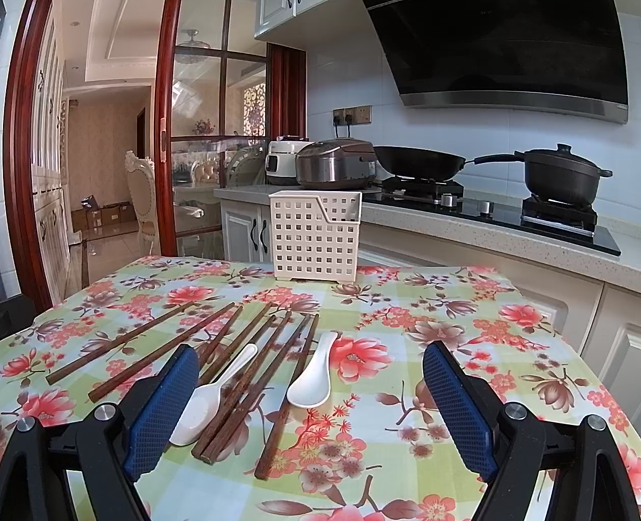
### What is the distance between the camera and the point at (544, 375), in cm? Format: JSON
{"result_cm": 26.3}

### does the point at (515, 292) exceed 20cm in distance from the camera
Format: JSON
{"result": true}

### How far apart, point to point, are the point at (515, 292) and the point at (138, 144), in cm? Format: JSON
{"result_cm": 651.9}

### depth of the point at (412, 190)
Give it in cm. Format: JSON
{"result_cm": 91.8}

